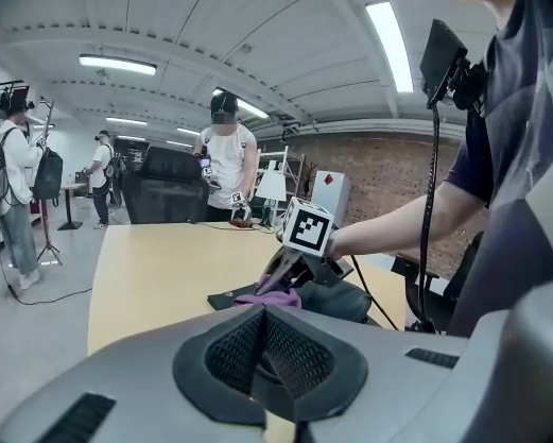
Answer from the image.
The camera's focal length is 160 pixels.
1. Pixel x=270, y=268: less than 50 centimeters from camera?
Yes.
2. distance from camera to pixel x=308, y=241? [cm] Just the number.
23.9
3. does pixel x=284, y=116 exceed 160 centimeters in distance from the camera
Yes.
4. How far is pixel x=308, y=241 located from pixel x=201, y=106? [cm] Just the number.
482.7
